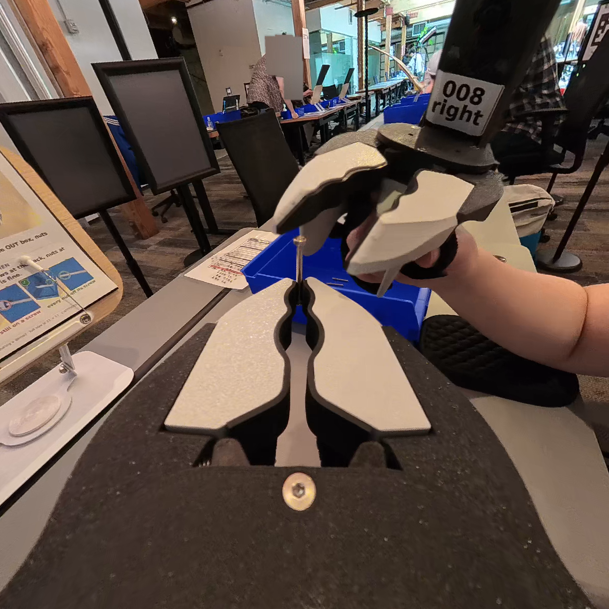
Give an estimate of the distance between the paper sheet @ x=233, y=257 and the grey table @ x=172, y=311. It's about 8.8 inches.
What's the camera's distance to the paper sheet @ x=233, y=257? Roughly 28.9 inches.
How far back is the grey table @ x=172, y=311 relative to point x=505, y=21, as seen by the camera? Depth difference is 17.7 inches.
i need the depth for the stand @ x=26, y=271 Around 12.5 inches.
